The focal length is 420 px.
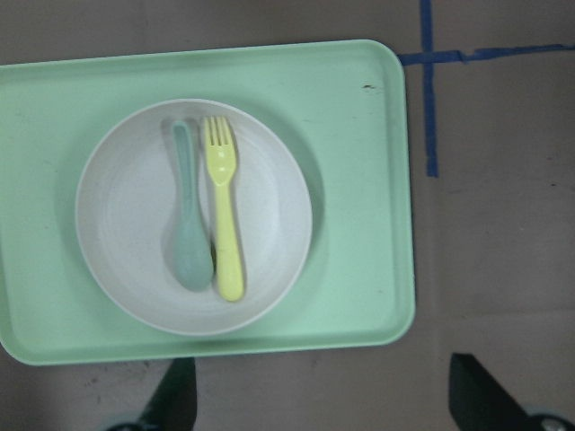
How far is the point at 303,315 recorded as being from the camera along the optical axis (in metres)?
0.380

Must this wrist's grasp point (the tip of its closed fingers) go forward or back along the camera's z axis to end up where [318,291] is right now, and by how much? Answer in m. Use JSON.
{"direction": "forward", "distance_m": 0.218}

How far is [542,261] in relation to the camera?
379 millimetres

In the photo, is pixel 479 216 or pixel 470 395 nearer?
pixel 470 395

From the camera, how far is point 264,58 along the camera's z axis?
1.187ft

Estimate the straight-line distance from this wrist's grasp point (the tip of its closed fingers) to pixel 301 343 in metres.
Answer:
0.229

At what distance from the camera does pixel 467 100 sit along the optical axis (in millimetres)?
366

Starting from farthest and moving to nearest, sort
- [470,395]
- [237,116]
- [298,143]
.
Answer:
[298,143]
[237,116]
[470,395]

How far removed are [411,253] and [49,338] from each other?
0.338 metres

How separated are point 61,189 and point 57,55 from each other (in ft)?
0.381

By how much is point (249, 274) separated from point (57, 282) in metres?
0.174

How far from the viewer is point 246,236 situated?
373 millimetres

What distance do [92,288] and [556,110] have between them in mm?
443

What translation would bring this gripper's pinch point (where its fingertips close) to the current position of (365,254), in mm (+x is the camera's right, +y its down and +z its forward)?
(57, -24, 216)

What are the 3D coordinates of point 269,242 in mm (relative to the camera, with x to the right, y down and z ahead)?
(-17, 23, 373)

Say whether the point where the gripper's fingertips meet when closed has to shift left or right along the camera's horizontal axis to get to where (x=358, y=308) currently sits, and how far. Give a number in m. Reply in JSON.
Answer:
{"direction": "right", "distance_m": 0.051}

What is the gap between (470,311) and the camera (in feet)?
1.255

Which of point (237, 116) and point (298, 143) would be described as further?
point (298, 143)

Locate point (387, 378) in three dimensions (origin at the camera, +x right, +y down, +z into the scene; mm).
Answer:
(92, 151, 388)

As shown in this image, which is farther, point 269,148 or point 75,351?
point 75,351

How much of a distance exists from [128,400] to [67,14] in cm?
34.7

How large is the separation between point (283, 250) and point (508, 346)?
0.228 m

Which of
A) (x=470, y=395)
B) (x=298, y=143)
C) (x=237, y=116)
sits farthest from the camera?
(x=298, y=143)

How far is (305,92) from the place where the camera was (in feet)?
1.198

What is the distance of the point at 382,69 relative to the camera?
363 mm

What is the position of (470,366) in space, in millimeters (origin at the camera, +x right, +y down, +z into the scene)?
(58, 48, 133)

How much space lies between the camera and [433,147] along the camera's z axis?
36.9 centimetres
